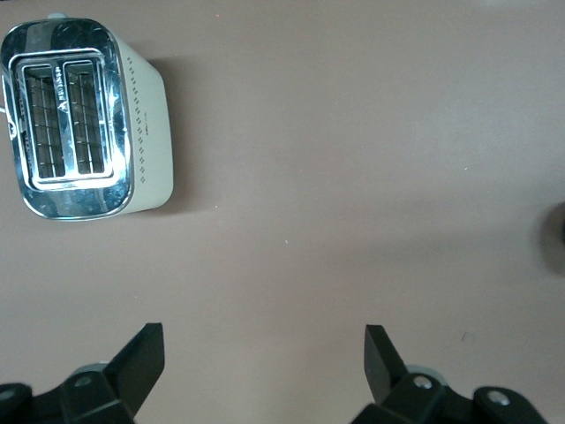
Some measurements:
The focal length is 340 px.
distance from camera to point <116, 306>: 64 cm
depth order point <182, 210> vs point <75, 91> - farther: Point <182, 210>
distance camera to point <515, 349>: 63 cm
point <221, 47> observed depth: 59 cm
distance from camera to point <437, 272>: 62 cm
